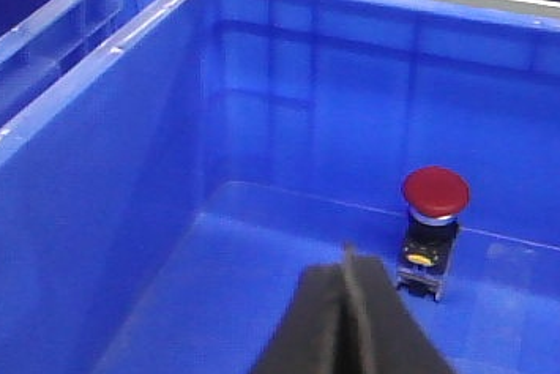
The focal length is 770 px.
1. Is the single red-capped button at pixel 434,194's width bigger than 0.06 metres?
No.
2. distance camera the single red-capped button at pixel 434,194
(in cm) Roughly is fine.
~42 centimetres.
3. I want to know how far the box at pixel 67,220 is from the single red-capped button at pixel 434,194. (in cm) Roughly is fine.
~19 centimetres.
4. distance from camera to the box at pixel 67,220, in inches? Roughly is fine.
~14 inches.
